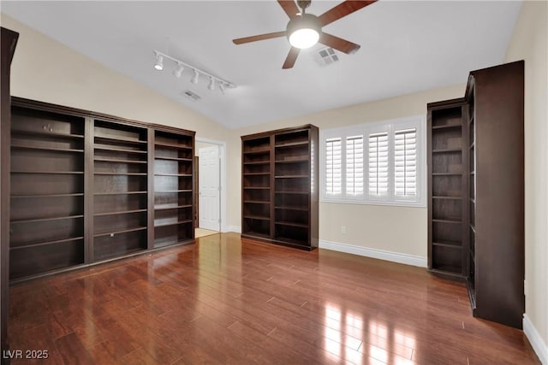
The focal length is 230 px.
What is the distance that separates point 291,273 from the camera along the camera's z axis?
10.2 ft

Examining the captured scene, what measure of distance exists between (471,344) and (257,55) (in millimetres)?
3679

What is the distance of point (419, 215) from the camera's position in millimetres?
3342

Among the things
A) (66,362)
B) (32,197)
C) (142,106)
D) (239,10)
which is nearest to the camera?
(66,362)

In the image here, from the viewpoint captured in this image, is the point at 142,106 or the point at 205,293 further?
the point at 142,106

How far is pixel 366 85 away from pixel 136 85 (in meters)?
3.95

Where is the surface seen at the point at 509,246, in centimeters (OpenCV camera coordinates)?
(201, 55, 196)

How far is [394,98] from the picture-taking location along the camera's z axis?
354 centimetres

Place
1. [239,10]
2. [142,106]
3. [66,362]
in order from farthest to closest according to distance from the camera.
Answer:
[142,106] → [239,10] → [66,362]

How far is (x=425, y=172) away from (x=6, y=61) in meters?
4.26

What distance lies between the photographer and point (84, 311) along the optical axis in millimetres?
2186

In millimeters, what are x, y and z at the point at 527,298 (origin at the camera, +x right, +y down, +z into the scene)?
(2076, 956, 1880)

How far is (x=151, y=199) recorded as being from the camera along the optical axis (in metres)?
4.05

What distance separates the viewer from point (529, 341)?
1.77 metres

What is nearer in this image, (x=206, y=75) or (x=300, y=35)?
(x=300, y=35)

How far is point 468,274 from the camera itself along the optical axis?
2814 millimetres

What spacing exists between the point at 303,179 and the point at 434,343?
3174 millimetres

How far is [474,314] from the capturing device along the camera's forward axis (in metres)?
2.10

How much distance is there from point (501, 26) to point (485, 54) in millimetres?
417

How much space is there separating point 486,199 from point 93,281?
4365 millimetres

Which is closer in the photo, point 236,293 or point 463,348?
point 463,348

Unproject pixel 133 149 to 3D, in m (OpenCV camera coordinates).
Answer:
(-2.50, -0.59, 4.07)

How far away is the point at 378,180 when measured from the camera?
3674 mm
